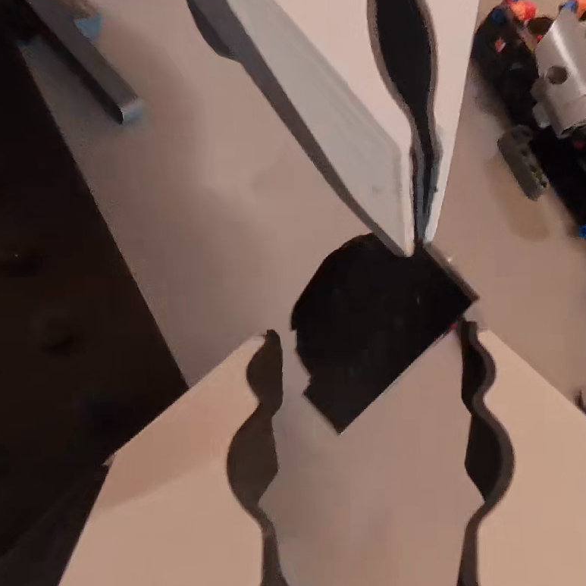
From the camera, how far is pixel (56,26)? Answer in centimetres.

~21.3 centimetres

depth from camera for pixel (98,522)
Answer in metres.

~0.082 metres

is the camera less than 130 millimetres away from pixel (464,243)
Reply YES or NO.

NO

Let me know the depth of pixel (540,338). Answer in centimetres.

~23.1 centimetres

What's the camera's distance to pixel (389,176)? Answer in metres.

~0.119 metres

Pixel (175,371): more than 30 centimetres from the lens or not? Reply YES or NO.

NO

